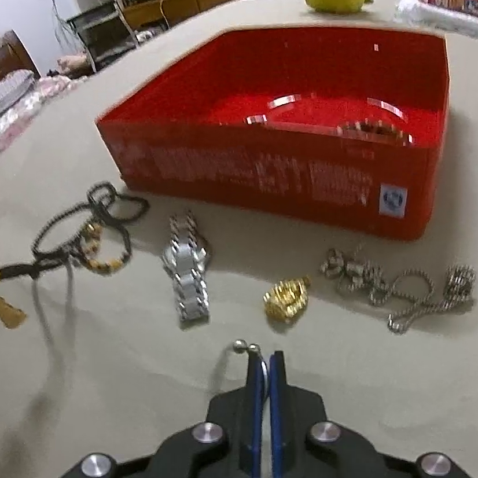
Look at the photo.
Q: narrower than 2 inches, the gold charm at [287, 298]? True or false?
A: True.
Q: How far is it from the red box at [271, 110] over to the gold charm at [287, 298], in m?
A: 0.224 meters.
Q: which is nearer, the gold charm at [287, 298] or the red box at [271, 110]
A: The gold charm.
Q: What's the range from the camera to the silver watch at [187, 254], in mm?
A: 213 millimeters.
